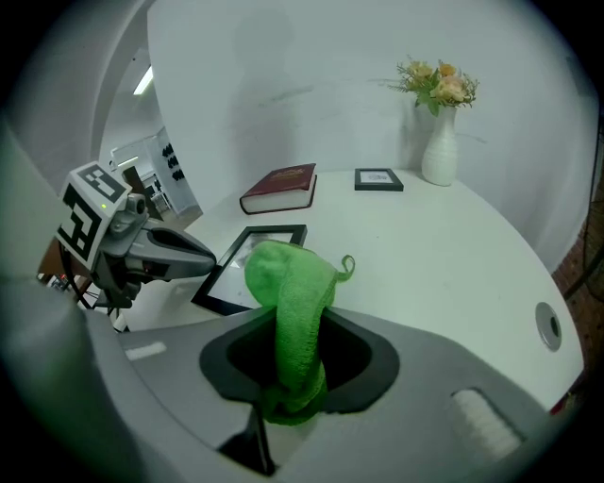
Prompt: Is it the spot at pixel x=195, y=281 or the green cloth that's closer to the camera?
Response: the green cloth

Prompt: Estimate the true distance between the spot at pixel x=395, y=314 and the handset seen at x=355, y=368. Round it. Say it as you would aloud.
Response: no handset in view

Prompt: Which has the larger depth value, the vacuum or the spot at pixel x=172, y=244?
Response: vacuum not found

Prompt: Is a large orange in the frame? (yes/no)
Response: no

